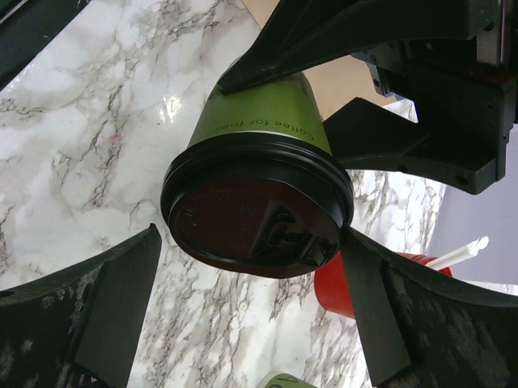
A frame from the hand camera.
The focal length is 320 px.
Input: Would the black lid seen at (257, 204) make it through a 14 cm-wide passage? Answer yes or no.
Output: Yes
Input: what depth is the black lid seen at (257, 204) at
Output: It's about 12.8 cm away.
